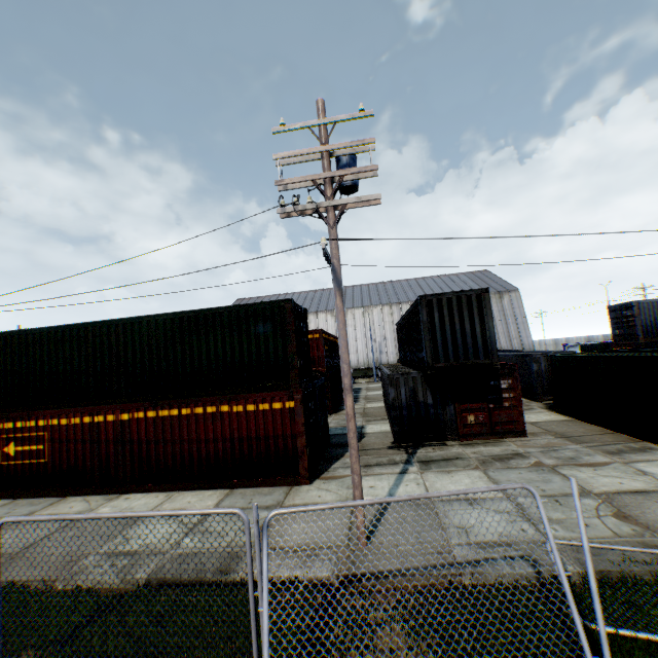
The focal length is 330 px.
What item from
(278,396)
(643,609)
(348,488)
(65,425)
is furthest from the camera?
(65,425)

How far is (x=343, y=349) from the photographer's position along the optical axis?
23.4 ft

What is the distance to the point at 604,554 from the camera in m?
5.87

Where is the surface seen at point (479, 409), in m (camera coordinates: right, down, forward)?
(6.25, 3.35, 13.66)

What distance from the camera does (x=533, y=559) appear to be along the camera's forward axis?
5906mm

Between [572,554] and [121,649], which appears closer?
[121,649]

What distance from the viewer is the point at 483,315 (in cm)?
1240

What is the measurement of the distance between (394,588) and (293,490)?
4.93 m

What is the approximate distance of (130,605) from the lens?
582 cm

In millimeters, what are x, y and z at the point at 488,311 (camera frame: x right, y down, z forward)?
(6006, -676, 12359)

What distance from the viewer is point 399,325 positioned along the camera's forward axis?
22219 mm

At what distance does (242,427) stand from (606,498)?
998cm

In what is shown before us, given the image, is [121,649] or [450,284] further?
[450,284]

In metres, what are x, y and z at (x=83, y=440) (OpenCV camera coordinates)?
(-8.58, 3.90, 11.51)

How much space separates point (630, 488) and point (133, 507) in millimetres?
13623

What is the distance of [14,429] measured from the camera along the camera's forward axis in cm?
1187

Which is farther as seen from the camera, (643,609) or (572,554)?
(572,554)

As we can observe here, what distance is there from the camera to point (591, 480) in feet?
29.1

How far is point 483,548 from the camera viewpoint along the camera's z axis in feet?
20.9

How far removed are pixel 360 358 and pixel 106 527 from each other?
136ft

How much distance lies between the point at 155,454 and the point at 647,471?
14.8 meters

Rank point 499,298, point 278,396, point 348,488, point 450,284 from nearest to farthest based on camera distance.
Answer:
point 348,488, point 278,396, point 499,298, point 450,284

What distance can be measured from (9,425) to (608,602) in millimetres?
17213
